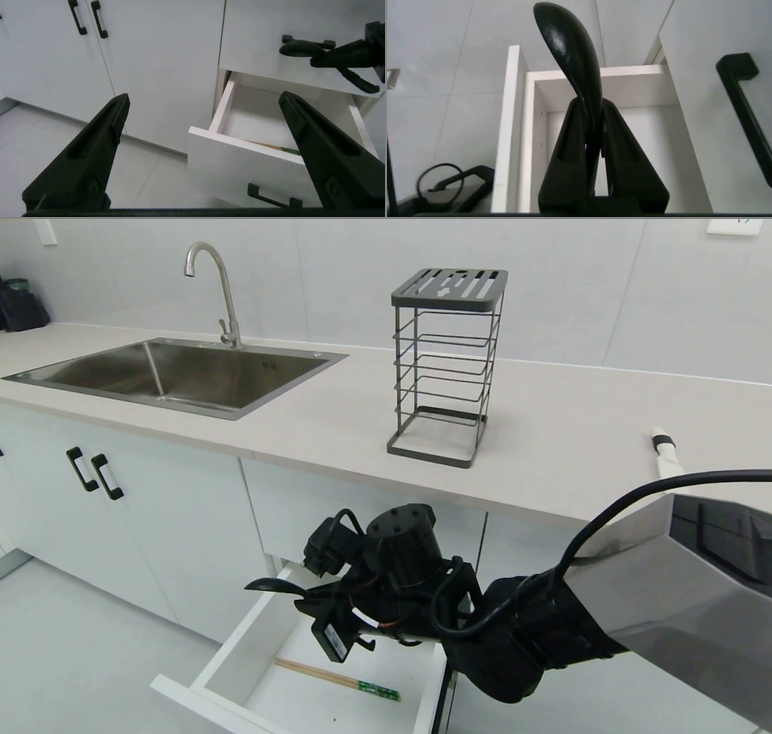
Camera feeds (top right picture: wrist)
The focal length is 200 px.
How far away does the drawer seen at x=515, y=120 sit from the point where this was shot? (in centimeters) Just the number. 27.0
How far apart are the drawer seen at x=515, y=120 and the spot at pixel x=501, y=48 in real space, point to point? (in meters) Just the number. 0.833
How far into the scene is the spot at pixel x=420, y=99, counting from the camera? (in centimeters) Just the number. 91.2
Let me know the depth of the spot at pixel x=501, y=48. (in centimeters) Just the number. 97.8
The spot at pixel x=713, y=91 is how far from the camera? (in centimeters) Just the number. 18.6
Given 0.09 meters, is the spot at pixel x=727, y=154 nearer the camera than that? Nope.
